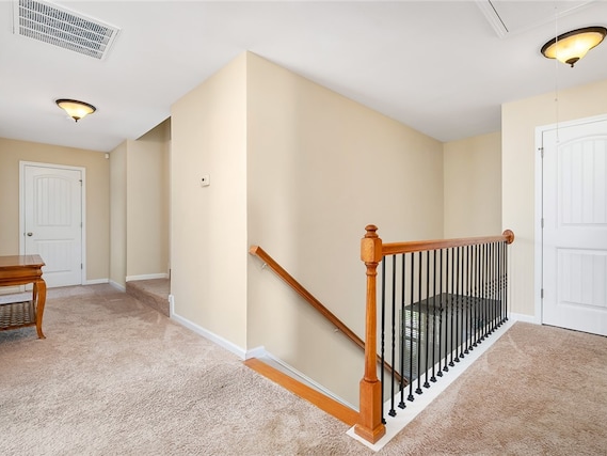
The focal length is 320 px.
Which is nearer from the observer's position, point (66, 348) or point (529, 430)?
point (529, 430)

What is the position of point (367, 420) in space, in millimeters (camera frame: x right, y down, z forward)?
(310, 934, 1580)

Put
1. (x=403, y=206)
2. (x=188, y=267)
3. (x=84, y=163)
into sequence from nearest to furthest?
(x=188, y=267) → (x=403, y=206) → (x=84, y=163)

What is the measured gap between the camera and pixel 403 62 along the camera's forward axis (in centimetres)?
269

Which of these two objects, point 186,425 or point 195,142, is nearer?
point 186,425

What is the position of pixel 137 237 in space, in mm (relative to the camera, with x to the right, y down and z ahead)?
(-2612, 150, 5009)

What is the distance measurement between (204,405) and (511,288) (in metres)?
3.34

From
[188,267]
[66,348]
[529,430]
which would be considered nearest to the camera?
[529,430]

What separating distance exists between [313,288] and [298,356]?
2.00ft

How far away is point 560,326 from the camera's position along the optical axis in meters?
3.26

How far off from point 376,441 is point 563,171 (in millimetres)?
3218

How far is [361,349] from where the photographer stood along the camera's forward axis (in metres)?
3.54

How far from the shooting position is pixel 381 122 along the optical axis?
13.0 ft

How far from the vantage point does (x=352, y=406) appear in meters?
3.40

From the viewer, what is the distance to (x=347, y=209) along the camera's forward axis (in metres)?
3.45

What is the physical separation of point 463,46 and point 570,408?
248 cm

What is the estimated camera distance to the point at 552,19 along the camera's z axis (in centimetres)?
214

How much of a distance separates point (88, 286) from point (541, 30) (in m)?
6.54

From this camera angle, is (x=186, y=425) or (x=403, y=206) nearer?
(x=186, y=425)

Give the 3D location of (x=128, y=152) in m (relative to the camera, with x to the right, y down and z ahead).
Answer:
(-2.71, -1.17, 4.94)

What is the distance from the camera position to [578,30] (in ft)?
7.39

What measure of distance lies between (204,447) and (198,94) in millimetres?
2836

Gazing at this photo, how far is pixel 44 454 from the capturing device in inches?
56.8
